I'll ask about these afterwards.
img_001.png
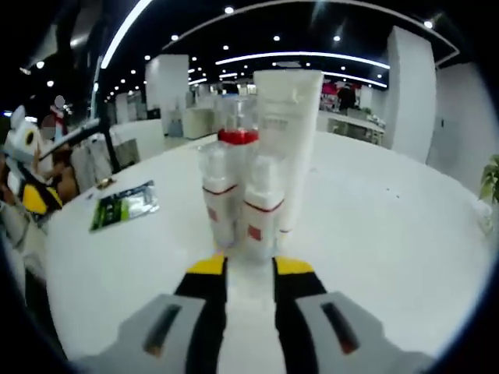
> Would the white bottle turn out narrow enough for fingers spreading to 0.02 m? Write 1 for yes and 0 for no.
0
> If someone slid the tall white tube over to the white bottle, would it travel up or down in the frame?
Down.
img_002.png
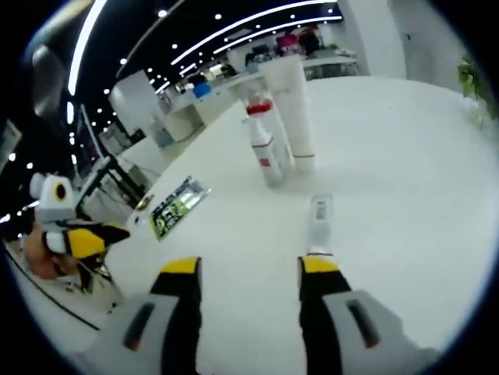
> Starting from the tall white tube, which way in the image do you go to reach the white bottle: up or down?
Down.
